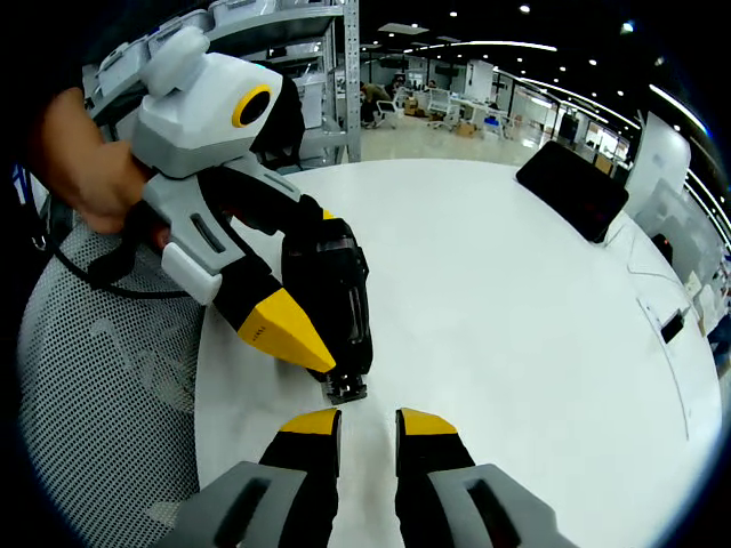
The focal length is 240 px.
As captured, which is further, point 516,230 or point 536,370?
point 516,230

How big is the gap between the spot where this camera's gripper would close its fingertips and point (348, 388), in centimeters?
3.0

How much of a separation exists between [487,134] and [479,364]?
459.6cm

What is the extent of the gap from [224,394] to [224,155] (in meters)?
0.174

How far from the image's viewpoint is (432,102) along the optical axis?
308.5 centimetres

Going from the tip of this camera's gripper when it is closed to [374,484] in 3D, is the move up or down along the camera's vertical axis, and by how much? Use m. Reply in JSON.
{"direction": "down", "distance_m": 0.062}

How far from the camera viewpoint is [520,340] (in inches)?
7.09

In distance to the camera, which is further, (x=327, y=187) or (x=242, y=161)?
(x=327, y=187)

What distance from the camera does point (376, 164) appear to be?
41.7 centimetres

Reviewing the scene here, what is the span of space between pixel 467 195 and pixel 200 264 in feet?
1.204

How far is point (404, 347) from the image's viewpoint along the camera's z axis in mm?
182

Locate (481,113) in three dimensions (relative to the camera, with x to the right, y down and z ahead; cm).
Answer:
(194.1, -301.1, 297.0)

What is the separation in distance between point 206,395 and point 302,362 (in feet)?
0.374

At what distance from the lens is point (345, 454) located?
131 millimetres

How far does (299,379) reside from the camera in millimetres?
166

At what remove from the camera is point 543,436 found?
124 mm

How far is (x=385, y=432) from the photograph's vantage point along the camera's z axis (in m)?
0.141

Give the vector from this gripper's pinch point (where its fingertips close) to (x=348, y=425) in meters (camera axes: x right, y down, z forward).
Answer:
(-0.017, 0.029, 0.019)

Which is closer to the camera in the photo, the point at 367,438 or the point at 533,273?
the point at 367,438

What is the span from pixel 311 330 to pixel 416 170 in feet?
1.259

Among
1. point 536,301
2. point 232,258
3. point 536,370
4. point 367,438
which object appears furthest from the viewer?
point 536,301

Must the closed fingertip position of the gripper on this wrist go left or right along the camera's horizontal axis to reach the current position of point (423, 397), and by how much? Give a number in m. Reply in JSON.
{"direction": "right", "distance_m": 0.035}

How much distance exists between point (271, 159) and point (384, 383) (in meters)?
1.008

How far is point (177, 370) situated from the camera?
0.525 feet

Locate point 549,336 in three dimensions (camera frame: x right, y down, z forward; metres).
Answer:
(0.174, 0.044, 0.180)

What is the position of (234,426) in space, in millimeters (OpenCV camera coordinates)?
(-98, 100, 138)

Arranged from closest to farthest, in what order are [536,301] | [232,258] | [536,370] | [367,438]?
[232,258]
[367,438]
[536,370]
[536,301]
